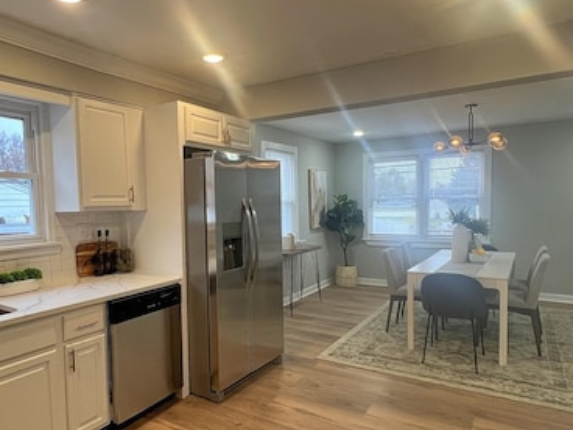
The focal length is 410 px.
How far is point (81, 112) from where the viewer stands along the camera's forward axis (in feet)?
8.92

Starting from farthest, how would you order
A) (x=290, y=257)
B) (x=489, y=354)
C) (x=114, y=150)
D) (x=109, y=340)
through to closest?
(x=290, y=257) > (x=489, y=354) > (x=114, y=150) > (x=109, y=340)

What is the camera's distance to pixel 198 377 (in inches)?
120

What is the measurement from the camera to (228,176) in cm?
306

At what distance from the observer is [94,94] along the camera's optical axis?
286cm

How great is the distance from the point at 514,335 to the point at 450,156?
2.99 meters

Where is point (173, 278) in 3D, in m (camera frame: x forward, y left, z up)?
(2.97, 0.85, -0.47)

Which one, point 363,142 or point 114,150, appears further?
point 363,142

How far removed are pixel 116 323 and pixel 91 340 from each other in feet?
0.59

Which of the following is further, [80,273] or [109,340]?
[80,273]

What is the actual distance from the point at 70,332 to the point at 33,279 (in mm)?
556

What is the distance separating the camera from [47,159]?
9.11ft

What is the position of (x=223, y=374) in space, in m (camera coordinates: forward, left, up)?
(3.00, 0.49, -1.19)

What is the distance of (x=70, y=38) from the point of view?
2.58 m

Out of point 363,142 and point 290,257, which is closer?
point 290,257

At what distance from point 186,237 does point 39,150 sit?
1.18 meters

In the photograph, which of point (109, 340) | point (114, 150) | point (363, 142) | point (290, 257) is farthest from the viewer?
point (363, 142)

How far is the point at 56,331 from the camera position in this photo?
84.9 inches

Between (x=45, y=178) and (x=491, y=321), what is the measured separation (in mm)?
4802

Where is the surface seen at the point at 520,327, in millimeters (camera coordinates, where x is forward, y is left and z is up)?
(4760, -2518, -1248)

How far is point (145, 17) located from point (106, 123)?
0.84 m

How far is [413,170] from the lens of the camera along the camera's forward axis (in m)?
6.87

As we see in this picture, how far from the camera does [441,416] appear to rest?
2.85 m
